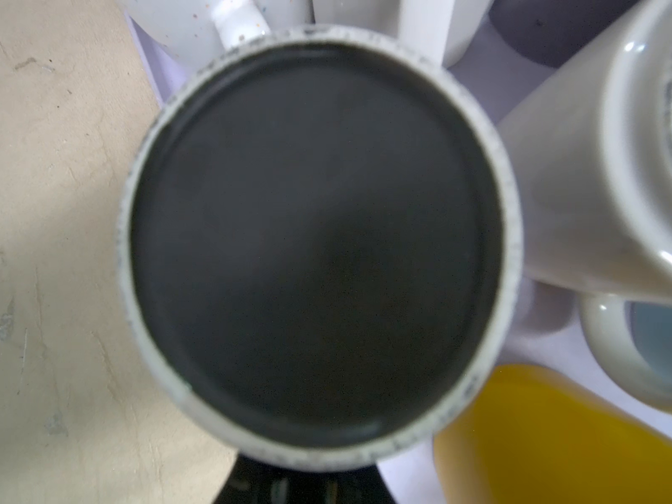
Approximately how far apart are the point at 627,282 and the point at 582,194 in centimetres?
2.9

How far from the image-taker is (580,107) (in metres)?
0.08

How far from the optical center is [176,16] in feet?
0.32

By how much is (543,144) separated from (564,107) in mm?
10

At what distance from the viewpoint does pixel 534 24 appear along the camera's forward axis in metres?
0.13

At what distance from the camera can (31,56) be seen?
6.52 inches

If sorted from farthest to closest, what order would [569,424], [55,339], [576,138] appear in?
1. [55,339]
2. [569,424]
3. [576,138]

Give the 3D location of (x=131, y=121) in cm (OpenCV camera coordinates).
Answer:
(-12.7, -7.5, 16.1)

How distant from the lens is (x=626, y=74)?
0.07 m

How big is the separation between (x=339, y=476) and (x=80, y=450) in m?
0.20

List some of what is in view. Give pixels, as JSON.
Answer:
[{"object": "upside-down dark mug", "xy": [316, 245]}]

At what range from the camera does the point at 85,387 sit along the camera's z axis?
164 millimetres

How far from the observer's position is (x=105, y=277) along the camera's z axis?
162 mm

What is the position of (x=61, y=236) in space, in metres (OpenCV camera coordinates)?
(-0.177, -0.009, 0.165)

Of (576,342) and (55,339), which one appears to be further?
(55,339)

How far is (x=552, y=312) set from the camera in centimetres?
14.4

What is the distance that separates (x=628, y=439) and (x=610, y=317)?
0.04 metres

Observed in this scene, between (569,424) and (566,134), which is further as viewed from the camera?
(569,424)
